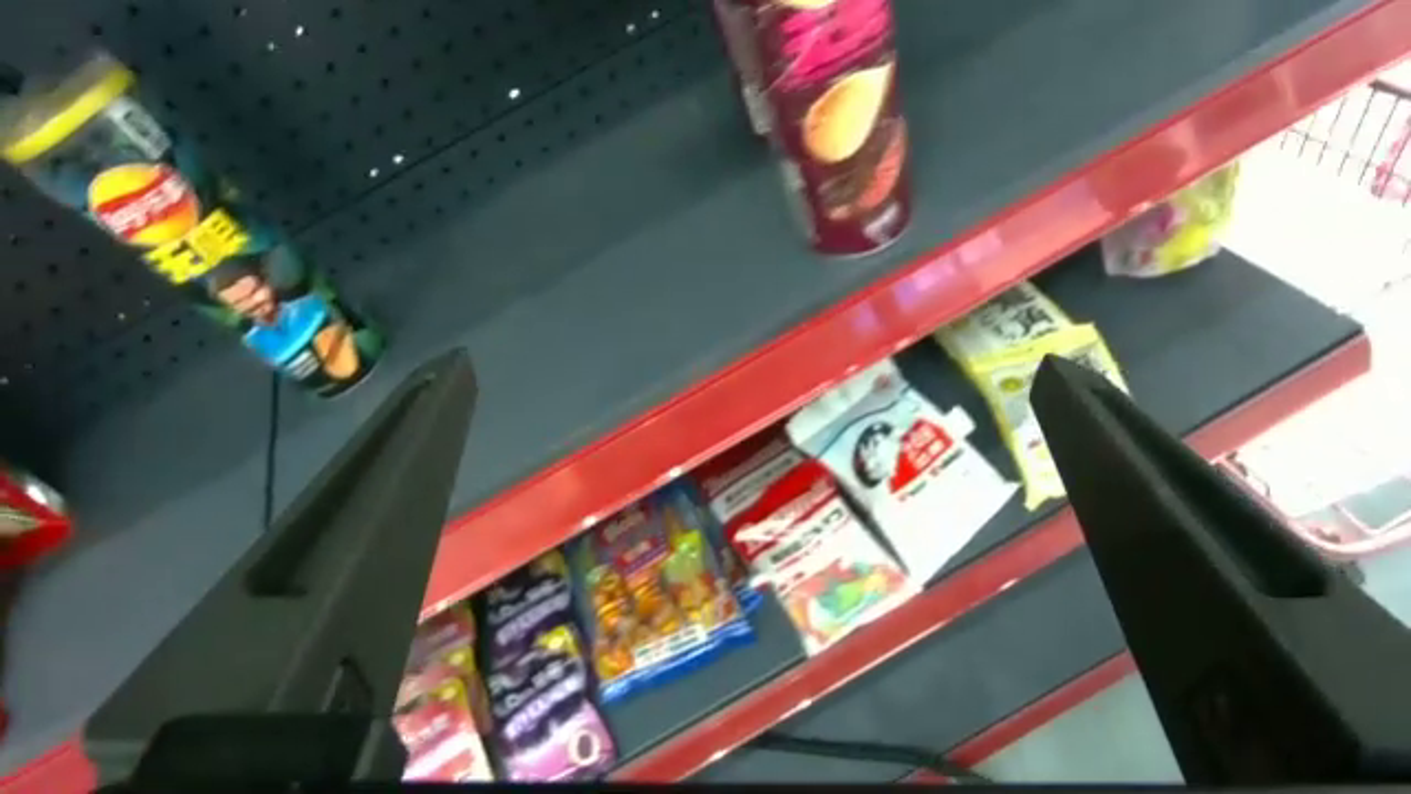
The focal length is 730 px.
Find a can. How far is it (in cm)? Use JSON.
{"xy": [115, 166], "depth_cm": 36.3}
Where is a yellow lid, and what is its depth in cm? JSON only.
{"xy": [56, 111], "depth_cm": 34.6}
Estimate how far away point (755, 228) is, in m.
0.44
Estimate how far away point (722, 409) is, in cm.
38.7
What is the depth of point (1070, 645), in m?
1.00
